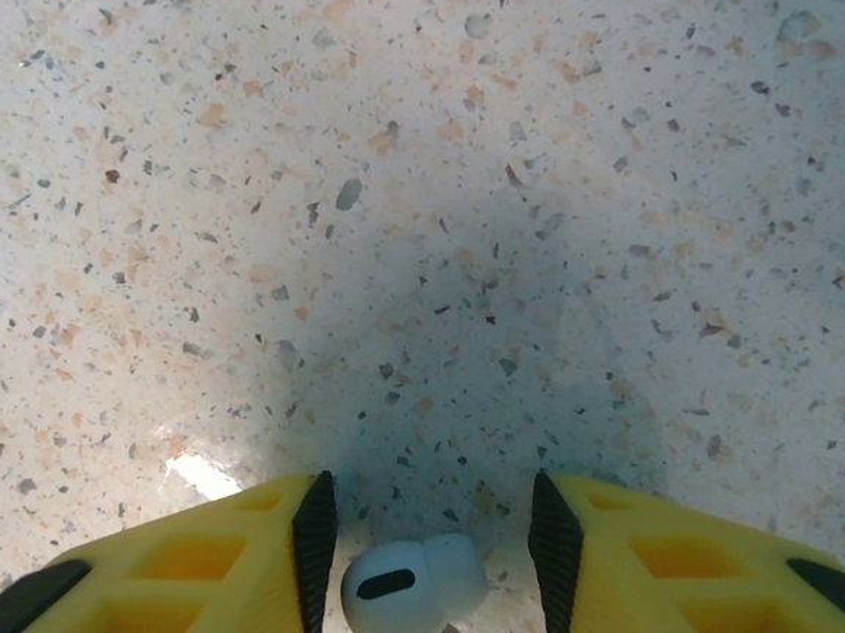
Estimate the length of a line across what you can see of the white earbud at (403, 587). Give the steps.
Physical size ≈ 2.2 cm
Edge pixels: (343, 597), (484, 576)
Size in the image = √((484 - 343)² + (597 - 576)²) = 143 px
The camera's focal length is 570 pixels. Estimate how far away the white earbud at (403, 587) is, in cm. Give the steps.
Distance = focal length × physical size / size in the image = 570 × 2.2 / 143 = 8.8 cm
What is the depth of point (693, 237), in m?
0.089
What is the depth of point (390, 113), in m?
0.092
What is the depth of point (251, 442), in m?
0.097
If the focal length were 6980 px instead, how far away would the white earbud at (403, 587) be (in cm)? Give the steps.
Distance = focal length × physical size / size in the image = 6980 × 2.2 / 143 = 107.4 cm
